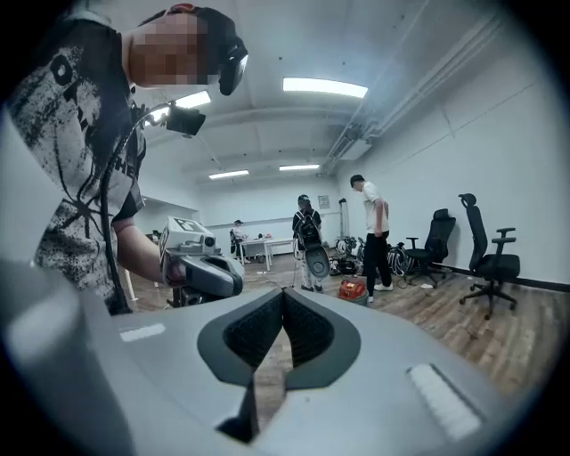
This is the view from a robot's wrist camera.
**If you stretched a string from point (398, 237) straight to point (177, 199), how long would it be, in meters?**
Around 5.97 meters.

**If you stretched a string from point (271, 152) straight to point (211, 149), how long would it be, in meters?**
Around 1.73 meters.

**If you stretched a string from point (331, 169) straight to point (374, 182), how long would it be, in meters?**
Around 2.01 meters.

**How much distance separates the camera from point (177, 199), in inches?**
Around 140 inches.

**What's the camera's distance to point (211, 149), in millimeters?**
Around 3177 millimeters.

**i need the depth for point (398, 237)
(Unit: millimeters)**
Around 2384 millimeters.

